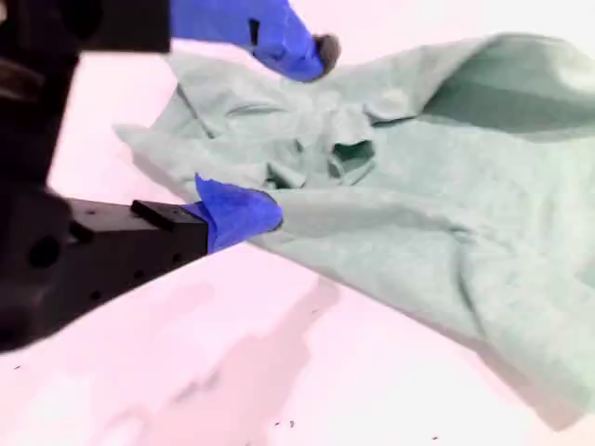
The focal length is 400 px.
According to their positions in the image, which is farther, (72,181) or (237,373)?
(72,181)

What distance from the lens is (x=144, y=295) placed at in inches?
9.68

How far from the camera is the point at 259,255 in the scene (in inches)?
9.15

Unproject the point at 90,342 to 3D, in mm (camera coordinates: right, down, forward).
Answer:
(-137, 84, 246)

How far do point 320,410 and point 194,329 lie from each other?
0.277ft

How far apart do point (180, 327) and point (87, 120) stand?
20.4 centimetres

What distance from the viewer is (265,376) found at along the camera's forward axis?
20.7 cm

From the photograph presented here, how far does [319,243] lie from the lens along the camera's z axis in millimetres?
212

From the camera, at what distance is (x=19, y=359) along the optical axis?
25.7 centimetres

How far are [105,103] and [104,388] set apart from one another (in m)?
0.228

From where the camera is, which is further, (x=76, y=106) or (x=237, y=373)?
(x=76, y=106)

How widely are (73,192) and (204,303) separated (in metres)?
0.147

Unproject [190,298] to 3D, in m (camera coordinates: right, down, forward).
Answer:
(-0.075, 0.054, 0.236)

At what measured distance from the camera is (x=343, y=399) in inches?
7.60

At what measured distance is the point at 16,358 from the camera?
0.845ft

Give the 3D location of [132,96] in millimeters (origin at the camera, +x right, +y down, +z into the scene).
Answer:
(-143, -101, 314)

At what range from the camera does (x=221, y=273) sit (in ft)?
0.773

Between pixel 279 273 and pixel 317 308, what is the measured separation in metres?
0.031

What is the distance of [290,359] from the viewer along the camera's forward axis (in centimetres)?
20.6

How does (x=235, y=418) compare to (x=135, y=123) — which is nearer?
(x=235, y=418)
